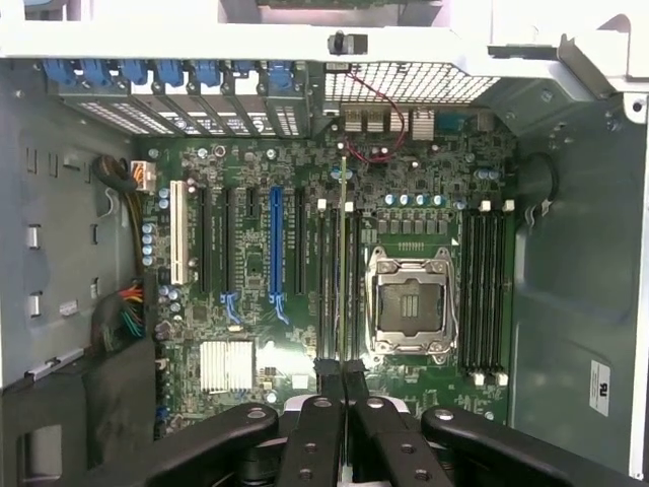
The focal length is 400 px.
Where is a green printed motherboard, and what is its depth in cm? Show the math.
Pixel: (262, 246)
Endpoints: (159, 284), (512, 272)
Size in pixels = √((512 - 159)² + (284 - 272)²) = 353 px
Actual size ≈ 30.8 cm
Depth = focal length × actual size / size in pixels = 400 × 30.8 / 353 = 34.9 cm
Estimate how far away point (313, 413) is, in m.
0.102
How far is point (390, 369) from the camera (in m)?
0.353
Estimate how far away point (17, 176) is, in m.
0.211
